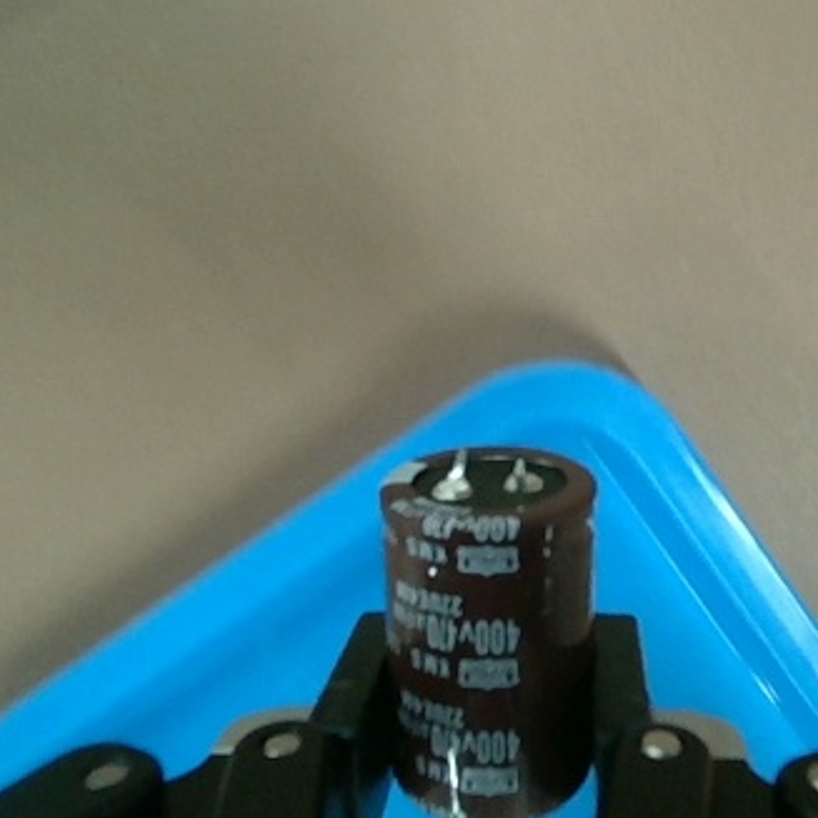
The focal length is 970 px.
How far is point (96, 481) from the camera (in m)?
0.279
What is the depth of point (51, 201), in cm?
27.0
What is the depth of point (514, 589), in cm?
12.3
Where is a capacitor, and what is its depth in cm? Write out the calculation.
Position in the image: (479, 636)
Opposite edges: (388, 637), (589, 637)
Apparent span = 589 - 388 = 201 px
Actual span ≈ 2.7 cm
Depth = focal length * actual span / apparent span = 970 * 2.7 / 201 = 13.0 cm
